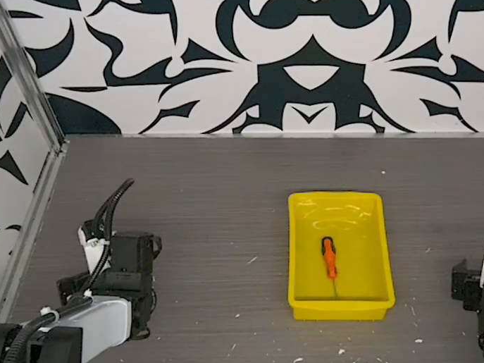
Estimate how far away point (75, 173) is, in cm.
121.1
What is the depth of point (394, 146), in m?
1.260
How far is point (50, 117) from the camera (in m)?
1.223
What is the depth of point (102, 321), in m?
0.614
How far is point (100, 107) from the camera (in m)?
1.215
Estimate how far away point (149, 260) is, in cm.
78.4
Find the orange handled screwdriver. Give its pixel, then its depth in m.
(327, 243), 1.023 m
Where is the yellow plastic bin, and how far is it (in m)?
(356, 222), 1.081 m
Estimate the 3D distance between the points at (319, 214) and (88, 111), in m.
0.585
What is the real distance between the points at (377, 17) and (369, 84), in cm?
16.4
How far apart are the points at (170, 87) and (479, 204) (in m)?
0.720
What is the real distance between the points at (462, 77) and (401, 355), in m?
0.601
